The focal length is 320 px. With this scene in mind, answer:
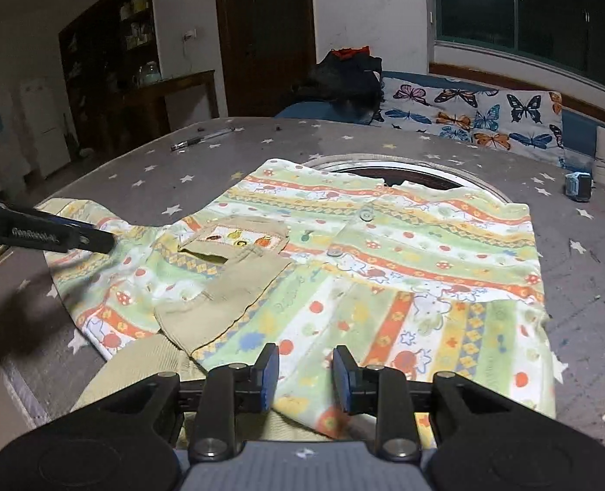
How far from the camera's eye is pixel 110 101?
230.9 centimetres

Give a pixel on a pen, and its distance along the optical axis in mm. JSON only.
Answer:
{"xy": [196, 140], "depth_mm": 613}

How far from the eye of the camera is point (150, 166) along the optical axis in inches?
20.37

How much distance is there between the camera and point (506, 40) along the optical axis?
1879 mm

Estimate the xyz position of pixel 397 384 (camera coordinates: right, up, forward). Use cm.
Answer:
(2.7, -3.9, 8.2)

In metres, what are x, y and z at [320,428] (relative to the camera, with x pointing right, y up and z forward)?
(0.008, -0.085, 0.132)

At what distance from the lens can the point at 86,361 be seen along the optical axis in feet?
0.579

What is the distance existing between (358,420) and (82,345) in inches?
7.76

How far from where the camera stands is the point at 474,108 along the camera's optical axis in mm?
1581

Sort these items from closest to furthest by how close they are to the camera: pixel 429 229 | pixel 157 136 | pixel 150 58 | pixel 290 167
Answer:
pixel 429 229, pixel 290 167, pixel 157 136, pixel 150 58

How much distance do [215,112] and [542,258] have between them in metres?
2.996

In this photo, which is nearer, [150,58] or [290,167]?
[290,167]

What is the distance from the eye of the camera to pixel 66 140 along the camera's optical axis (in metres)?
3.422

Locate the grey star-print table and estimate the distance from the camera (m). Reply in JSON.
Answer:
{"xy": [200, 178], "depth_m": 0.431}

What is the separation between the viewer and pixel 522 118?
1452mm

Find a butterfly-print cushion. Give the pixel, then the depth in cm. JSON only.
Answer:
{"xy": [469, 112], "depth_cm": 159.8}

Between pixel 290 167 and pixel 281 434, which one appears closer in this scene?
pixel 281 434

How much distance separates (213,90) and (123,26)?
1693mm

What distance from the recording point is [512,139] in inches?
59.18

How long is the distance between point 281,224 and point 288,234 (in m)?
0.019
